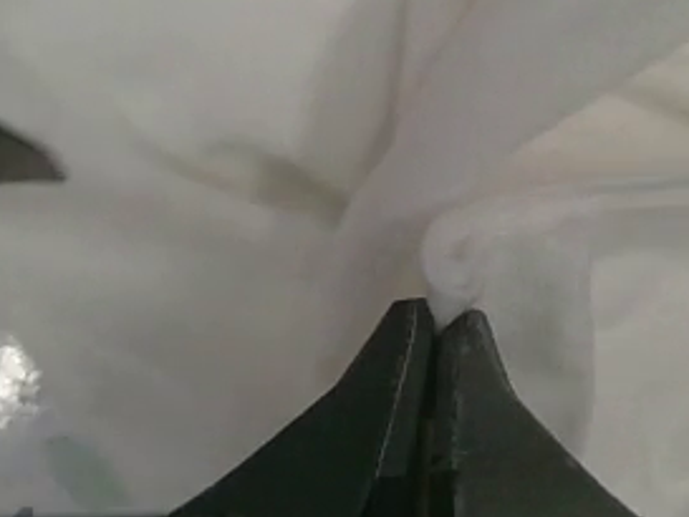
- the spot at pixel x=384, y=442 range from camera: 93 mm.
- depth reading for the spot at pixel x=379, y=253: 192 mm.
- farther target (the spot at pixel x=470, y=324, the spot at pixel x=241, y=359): The spot at pixel x=241, y=359.
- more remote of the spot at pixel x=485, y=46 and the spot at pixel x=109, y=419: The spot at pixel x=109, y=419.
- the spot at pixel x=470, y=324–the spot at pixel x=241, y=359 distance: 94 mm.
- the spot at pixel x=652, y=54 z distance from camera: 192 mm.
